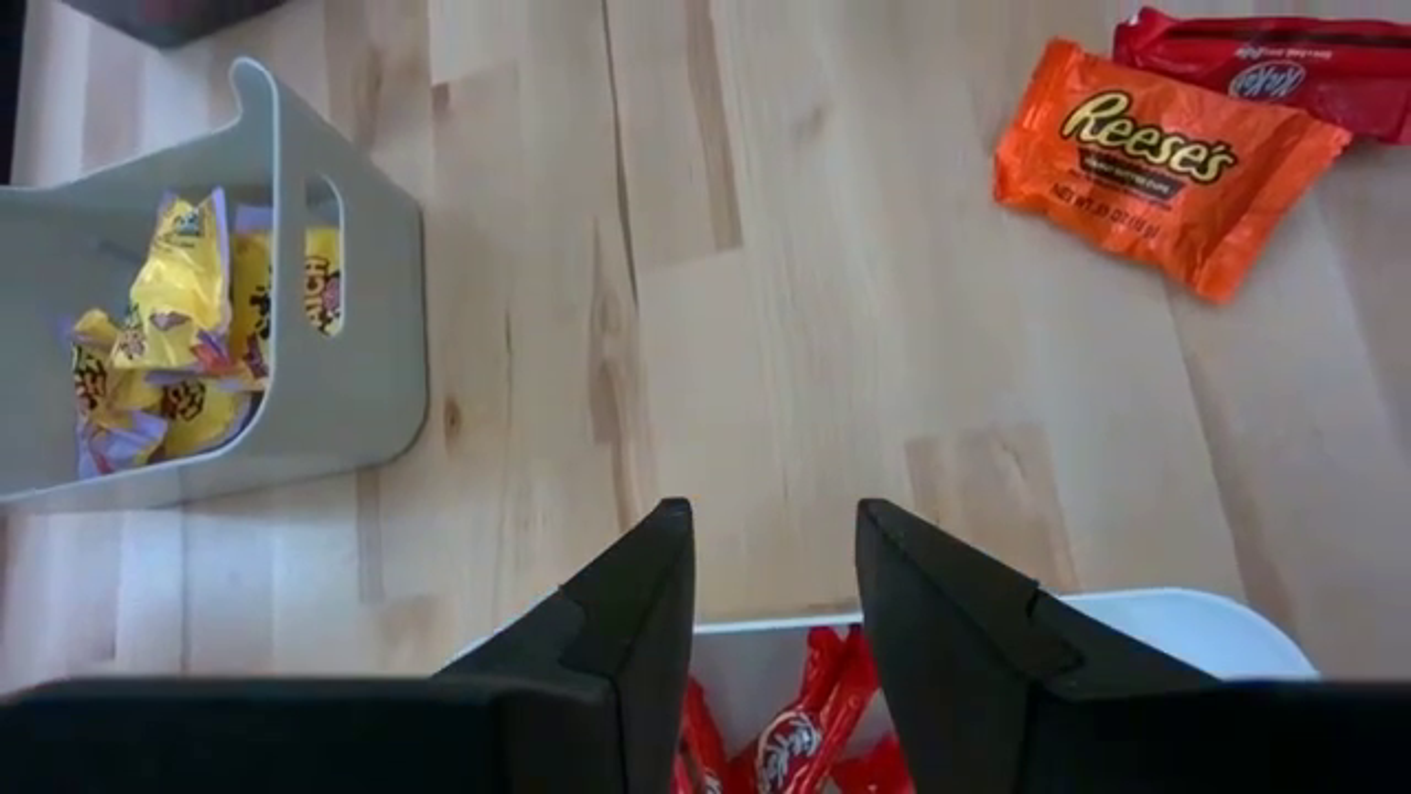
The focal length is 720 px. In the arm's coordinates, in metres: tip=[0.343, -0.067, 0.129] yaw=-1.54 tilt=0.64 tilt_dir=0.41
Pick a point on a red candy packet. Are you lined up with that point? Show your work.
Red candy packet: at (785, 759)
Going straight down, the gripper lands at: (853, 553)
Gap right in the picture ~ -0.020 m
Gap up in the picture ~ -0.058 m
Picture right, in the arm's axes = (cos(yaw), sin(yaw)) = (cos(-1.54), sin(-1.54)) = (0.031, -1.000)
Picture up, in the arm's axes = (-sin(yaw), cos(yaw)) = (1.000, 0.031)
Move = gap right * picture right + gap up * picture up = -0.020 * (0.031, -1.000) + (-0.058) * (1.000, 0.031) = (-0.059, 0.018) m
Target = tip + move = (0.343, -0.067) + (-0.059, 0.018) = (0.284, -0.049) m
Distance to move = sqrt((-0.059)**2 + 0.018**2) = 0.062 m
Lined up (within 0.02 m)? 0.062 >= 0.02, so no
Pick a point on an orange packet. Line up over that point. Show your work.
Orange packet: at (1162, 166)
Going straight down, the gripper lands at: (853, 553)
Gap right in the picture ~ 0.097 m
Gap up in the picture ~ 0.109 m
Picture right, in the arm's axes = (cos(yaw), sin(yaw)) = (cos(-1.54), sin(-1.54)) = (0.031, -1.000)
Picture up, in the arm's axes = (-sin(yaw), cos(yaw)) = (1.000, 0.031)
Move = gap right * picture right + gap up * picture up = 0.097 * (0.031, -1.000) + 0.109 * (1.000, 0.031) = (0.112, -0.094) m
Target = tip + move = (0.343, -0.067) + (0.112, -0.094) = (0.455, -0.161) m
Distance to move = sqrt(0.112**2 + (-0.094)**2) = 0.146 m
Lined up already (within 0.02 m)? 0.146 >= 0.02, so no
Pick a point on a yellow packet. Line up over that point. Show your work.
Yellow packet: at (179, 296)
Going straight down, the gripper lands at: (853, 553)
Gap right in the picture ~ -0.241 m
Gap up in the picture ~ 0.095 m
Picture right, in the arm's axes = (cos(yaw), sin(yaw)) = (cos(-1.54), sin(-1.54)) = (0.031, -1.000)
Picture up, in the arm's axes = (-sin(yaw), cos(yaw)) = (1.000, 0.031)
Move = gap right * picture right + gap up * picture up = -0.241 * (0.031, -1.000) + 0.095 * (1.000, 0.031) = (0.088, 0.244) m
Target = tip + move = (0.343, -0.067) + (0.088, 0.244) = (0.431, 0.177) m
Distance to move = sqrt(0.088**2 + 0.244**2) = 0.259 m
Lined up already (within 0.02 m)? 0.259 >= 0.02, so no
